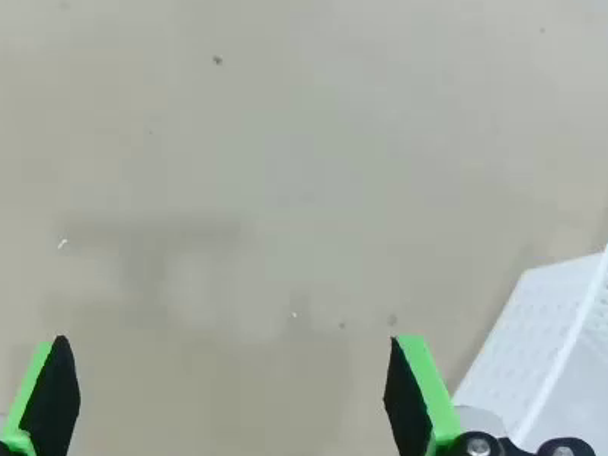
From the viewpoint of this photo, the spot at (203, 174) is 24.9 centimeters away.
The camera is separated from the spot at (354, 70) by 27.6 centimeters.
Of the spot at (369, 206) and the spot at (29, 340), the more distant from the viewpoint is the spot at (369, 206).
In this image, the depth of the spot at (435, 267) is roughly 28.1 centimeters.
